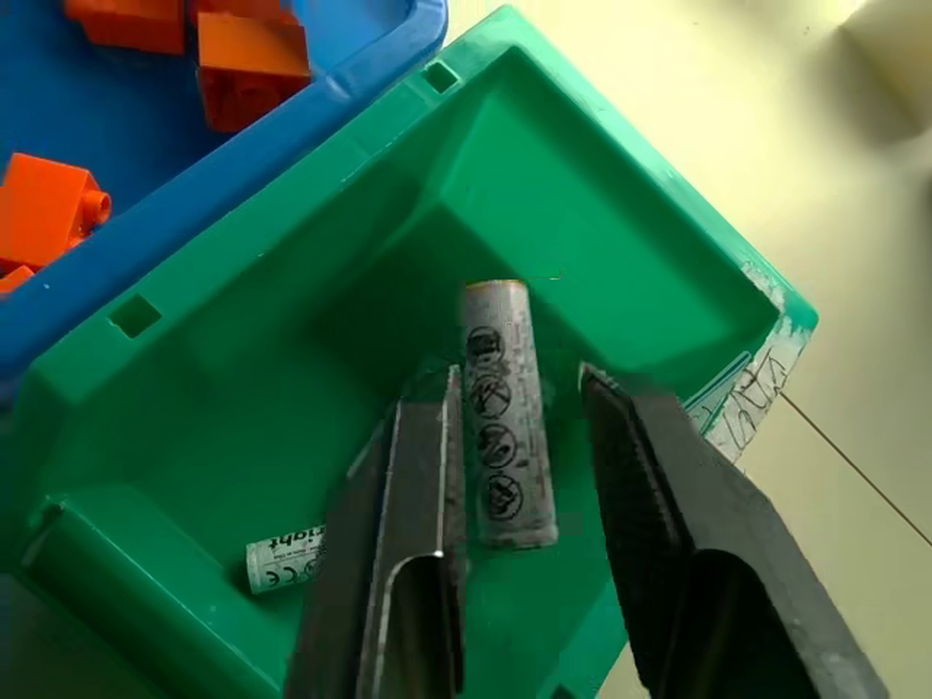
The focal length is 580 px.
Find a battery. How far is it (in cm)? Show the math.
Pixel: (504, 415)
Edge pixels: (489, 282), (521, 548)
Apparent size = sqrt((521 - 489)^2 + (548 - 282)^2) = 268 px
Actual size: about 5.9 cm
Distance from the camera = focal length * actual size / apparent size = 580 * 5.9 / 268 = 12.8 cm
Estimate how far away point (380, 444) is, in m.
0.070
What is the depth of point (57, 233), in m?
0.148
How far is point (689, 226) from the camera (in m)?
0.162
